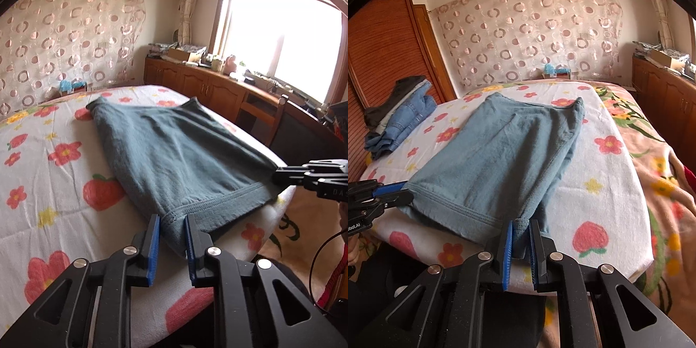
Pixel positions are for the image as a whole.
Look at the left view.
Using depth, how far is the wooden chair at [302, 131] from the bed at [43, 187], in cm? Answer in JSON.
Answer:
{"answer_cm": 79.8}
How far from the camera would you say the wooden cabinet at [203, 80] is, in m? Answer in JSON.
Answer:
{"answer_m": 1.292}
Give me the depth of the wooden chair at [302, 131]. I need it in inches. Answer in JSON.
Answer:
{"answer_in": 20.5}
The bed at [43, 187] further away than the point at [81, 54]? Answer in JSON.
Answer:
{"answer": false}
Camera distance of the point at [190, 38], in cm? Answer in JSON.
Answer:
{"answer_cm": 149.6}
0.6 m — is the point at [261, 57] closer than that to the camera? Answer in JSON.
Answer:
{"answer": false}
